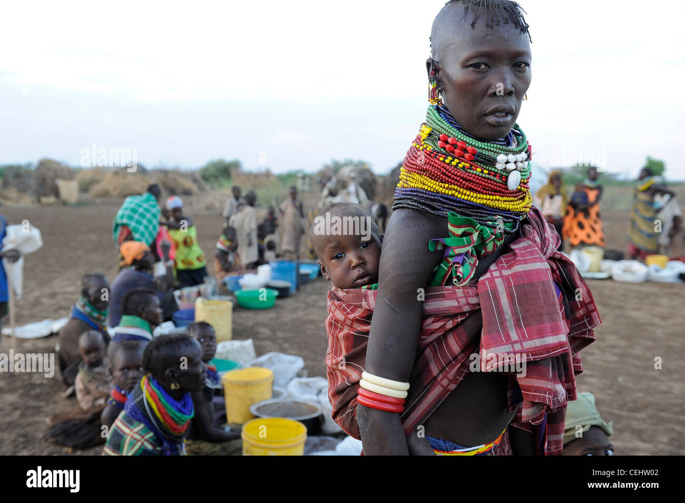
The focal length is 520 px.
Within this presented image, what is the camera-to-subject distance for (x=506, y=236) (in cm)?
127

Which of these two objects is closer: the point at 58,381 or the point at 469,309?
the point at 469,309

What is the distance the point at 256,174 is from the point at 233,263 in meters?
19.4

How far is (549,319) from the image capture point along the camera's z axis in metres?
1.17

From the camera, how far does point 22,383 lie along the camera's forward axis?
4.99m

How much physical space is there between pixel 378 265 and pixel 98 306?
4.33m

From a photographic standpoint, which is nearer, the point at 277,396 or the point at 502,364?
the point at 502,364

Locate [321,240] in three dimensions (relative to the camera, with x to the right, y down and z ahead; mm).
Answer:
(-56, -29, 1413)

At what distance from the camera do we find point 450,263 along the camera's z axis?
1182 mm

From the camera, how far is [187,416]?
292 centimetres

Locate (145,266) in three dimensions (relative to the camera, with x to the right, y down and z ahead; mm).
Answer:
(-2052, 154, 5434)

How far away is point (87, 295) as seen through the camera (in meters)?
4.86

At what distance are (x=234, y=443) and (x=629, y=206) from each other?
27228 mm

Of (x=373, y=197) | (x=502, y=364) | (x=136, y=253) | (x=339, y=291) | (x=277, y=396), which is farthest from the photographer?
(x=373, y=197)

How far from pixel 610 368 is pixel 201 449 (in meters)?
4.40

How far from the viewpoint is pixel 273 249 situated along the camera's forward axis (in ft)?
37.3

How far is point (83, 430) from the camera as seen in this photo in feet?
12.7

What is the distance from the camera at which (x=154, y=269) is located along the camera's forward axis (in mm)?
6699

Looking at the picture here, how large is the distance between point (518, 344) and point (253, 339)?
5.76 meters

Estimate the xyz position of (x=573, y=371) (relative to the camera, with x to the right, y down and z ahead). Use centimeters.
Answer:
(58, 30, 130)

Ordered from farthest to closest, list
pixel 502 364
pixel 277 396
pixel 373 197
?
pixel 373 197, pixel 277 396, pixel 502 364

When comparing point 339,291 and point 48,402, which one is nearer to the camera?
point 339,291

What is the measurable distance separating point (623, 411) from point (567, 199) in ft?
25.1
